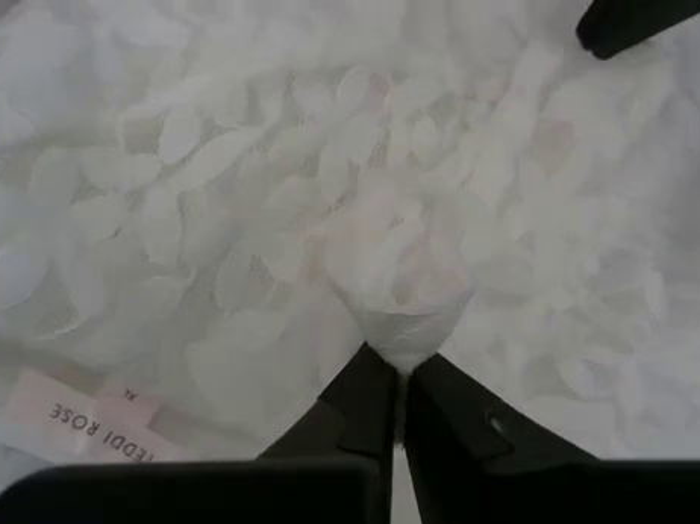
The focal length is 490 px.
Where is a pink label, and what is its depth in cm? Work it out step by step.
Position in the image: (88, 430)
Edges: (10, 399), (188, 458)
Apparent size = sqrt((188 - 10)^2 + (458 - 399)^2) = 188 px
Real size ≈ 4.6 cm
Depth = focal length * real size / apparent size = 490 * 4.6 / 188 = 12.0 cm
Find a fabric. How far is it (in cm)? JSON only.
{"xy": [128, 152], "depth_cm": 11.7}
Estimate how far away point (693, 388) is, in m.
0.17
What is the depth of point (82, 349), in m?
0.10
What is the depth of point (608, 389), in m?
0.16
